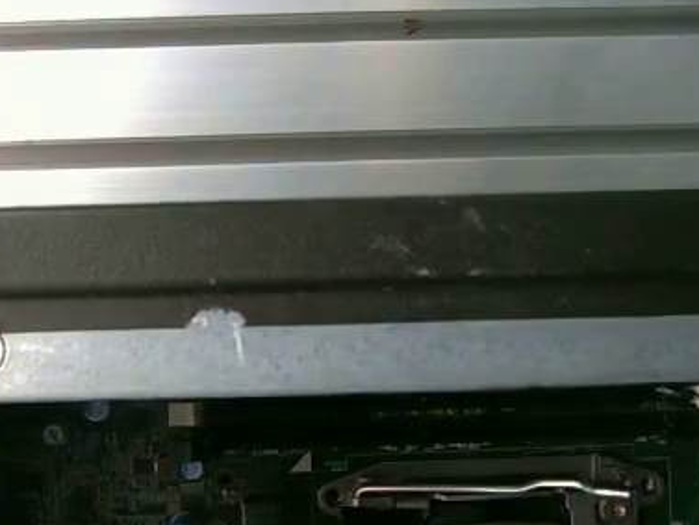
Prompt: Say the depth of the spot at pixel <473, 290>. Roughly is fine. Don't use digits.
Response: seven centimetres

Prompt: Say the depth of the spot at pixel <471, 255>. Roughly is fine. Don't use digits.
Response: seven centimetres

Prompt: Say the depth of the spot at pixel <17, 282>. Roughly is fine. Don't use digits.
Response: seven centimetres

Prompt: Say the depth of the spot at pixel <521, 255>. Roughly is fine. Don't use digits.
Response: seven centimetres

